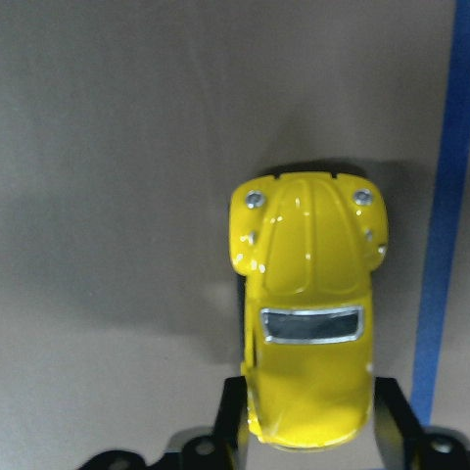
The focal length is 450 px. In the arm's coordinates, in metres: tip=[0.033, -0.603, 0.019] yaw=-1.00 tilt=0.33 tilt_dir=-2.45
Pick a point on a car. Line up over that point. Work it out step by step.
Car: pixel (309, 229)
Spot straight below the gripper: (315, 399)
Offset right in the picture ~ -0.003 m
Offset up in the picture ~ 0.066 m
Picture right, in the arm's axes = (cos(yaw), sin(yaw)) = (cos(-1.00), sin(-1.00)) = (0.540, -0.841)
Picture up, in the arm's axes = (-sin(yaw), cos(yaw)) = (0.841, 0.540)
Move = offset right * picture right + offset up * picture up = -0.003 * (0.540, -0.841) + 0.066 * (0.841, 0.540) = (0.054, 0.038) m
Goal = tip + move = (0.033, -0.603) + (0.054, 0.038) = (0.087, -0.565) m
Length of the move = sqrt(0.054**2 + 0.038**2) = 0.066 m
Lined up already (within 0.02 m)? 0.066 >= 0.02, so no
